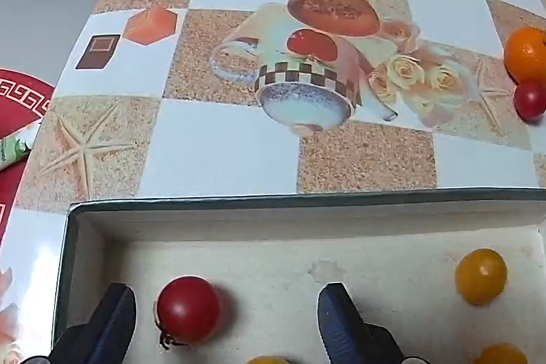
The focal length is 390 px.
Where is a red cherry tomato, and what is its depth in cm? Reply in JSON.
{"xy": [189, 307], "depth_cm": 12.2}
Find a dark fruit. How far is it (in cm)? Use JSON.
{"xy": [531, 97], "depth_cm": 15.6}
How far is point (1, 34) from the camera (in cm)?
98.9
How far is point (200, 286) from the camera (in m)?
0.13
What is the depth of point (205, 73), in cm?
18.5
